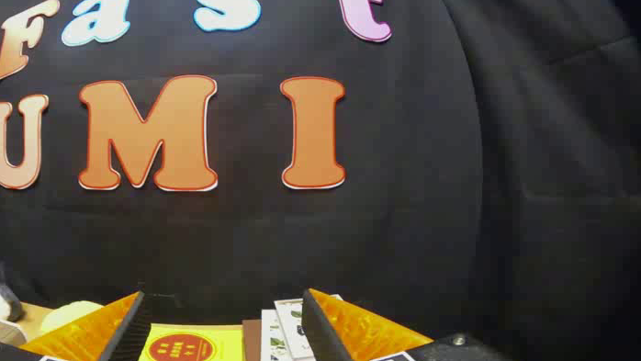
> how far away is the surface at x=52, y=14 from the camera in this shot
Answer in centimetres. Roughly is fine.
52 centimetres
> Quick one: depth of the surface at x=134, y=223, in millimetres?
611 millimetres
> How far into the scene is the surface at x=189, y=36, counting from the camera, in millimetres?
632 millimetres
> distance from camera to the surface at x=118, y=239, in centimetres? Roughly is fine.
60 centimetres
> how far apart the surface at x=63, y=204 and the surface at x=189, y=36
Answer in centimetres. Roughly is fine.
61 centimetres
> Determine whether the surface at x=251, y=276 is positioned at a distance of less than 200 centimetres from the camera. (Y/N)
Y
